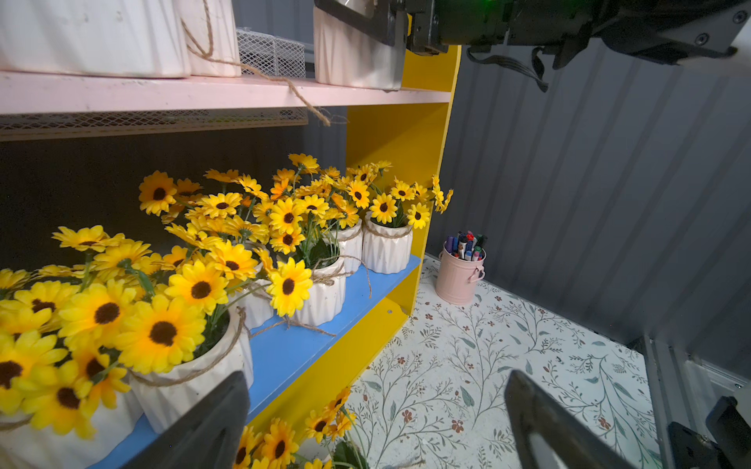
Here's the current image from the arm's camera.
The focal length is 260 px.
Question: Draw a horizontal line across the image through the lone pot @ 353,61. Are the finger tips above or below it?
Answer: The finger tips appear below the lone pot @ 353,61 in the image.

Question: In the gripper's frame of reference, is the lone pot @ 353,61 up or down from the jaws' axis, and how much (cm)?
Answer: Move the gripper 11.1 cm up.

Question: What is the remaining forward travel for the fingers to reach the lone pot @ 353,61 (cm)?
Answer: Estimated 20.9 cm.

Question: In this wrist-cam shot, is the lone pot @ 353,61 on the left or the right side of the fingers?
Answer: Easy: left.

